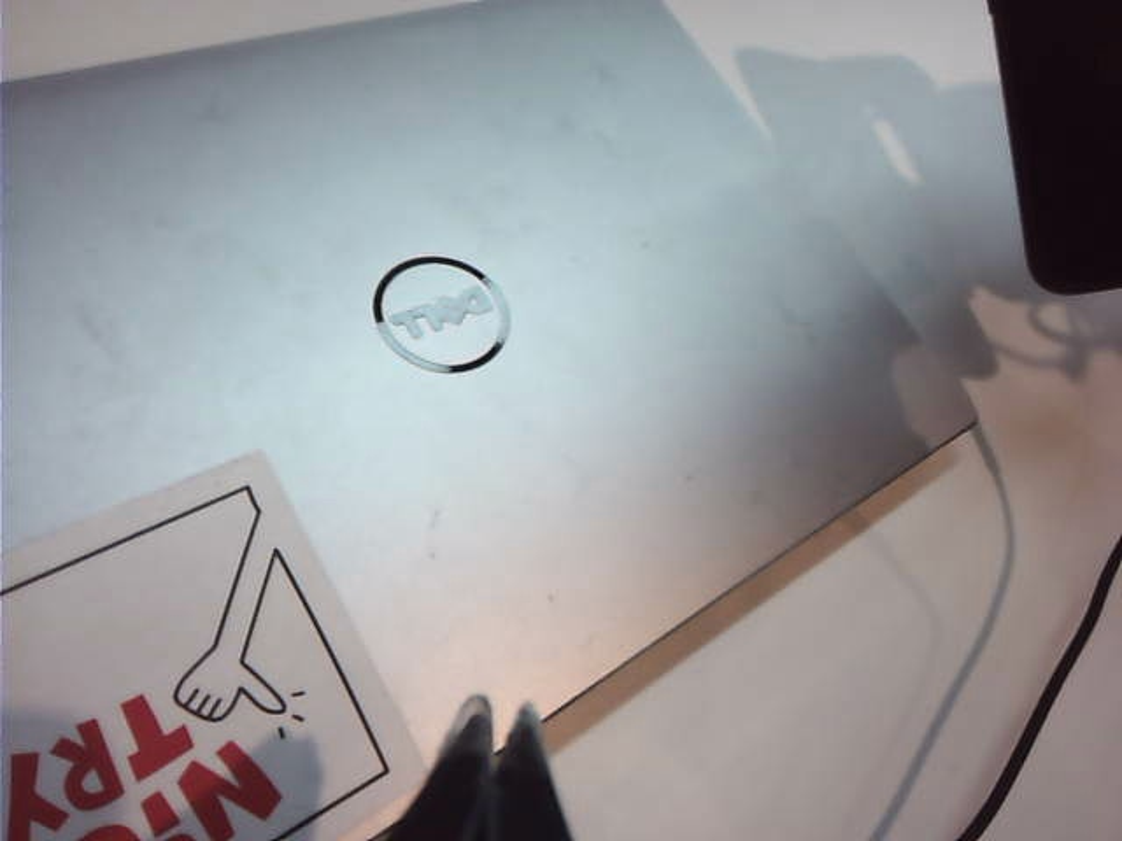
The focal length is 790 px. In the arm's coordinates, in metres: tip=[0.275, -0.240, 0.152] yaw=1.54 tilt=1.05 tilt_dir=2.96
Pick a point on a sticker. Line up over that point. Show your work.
Sticker: pixel (158, 675)
Spot straight below the gripper: (411, 807)
Error right in the image ≈ -0.059 m
Error up in the image ≈ 0.024 m
Image right, in the arm's axes = (cos(yaw), sin(yaw)) = (cos(1.54), sin(1.54)) = (0.031, 1.000)
Image up, in the arm's axes = (-sin(yaw), cos(yaw)) = (-1.000, 0.031)
Move = error right * image right + error up * image up = -0.059 * (0.031, 1.000) + 0.024 * (-1.000, 0.031) = (-0.026, -0.058) m
Target = tip + move = (0.275, -0.240) + (-0.026, -0.058) = (0.249, -0.298) m
Distance to move = sqrt((-0.026)^2 + (-0.058)^2) = 0.064 m
Lined up before the move (within 0.02 m)? 0.064 >= 0.02, so no
